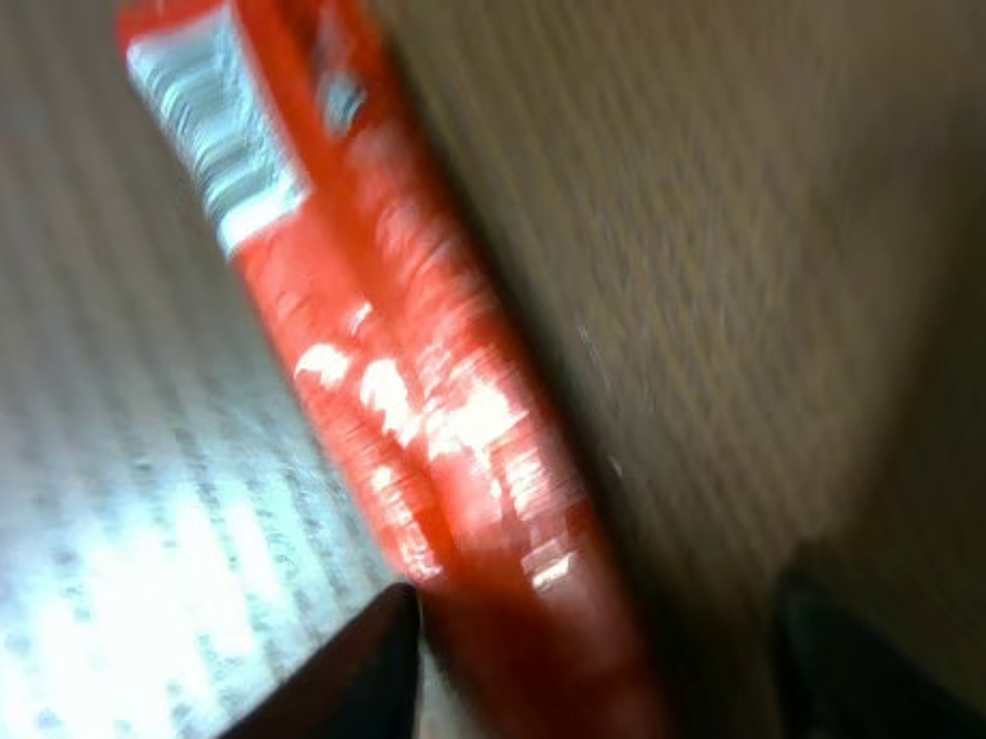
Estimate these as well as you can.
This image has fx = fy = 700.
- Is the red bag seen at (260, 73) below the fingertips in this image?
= no
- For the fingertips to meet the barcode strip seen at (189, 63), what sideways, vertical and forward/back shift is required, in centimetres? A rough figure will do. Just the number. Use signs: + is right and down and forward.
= [-5, -7, 3]
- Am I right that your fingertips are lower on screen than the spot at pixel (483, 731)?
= no
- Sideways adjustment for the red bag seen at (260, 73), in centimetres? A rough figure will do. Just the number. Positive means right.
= -4
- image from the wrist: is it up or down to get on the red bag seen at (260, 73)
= up
